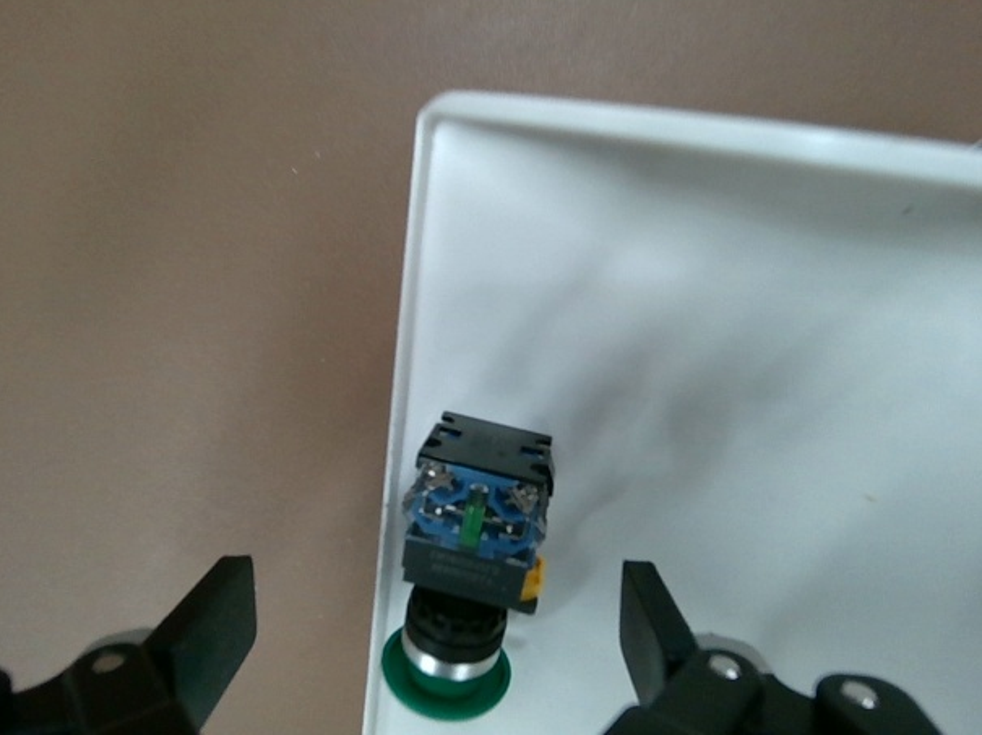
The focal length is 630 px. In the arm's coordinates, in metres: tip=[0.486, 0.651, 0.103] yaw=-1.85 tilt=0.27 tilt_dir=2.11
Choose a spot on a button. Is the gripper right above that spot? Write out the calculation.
Button: pixel (478, 549)
Spot straight below the gripper: (458, 536)
Gap right in the picture ~ 0.005 m
Gap up in the picture ~ -0.004 m
Picture right, in the arm's axes = (cos(yaw), sin(yaw)) = (cos(-1.85), sin(-1.85)) = (-0.276, -0.961)
Picture up, in the arm's axes = (-sin(yaw), cos(yaw)) = (0.961, -0.276)
Move = gap right * picture right + gap up * picture up = 0.005 * (-0.276, -0.961) + (-0.004) * (0.961, -0.276) = (-0.005, -0.004) m
Target = tip + move = (0.486, 0.651) + (-0.005, -0.004) = (0.481, 0.647) m
Length of the move = sqrt((-0.005)**2 + (-0.004)**2) = 0.006 m
Lined up (within 0.02 m)? 0.006 < 0.02, so yes
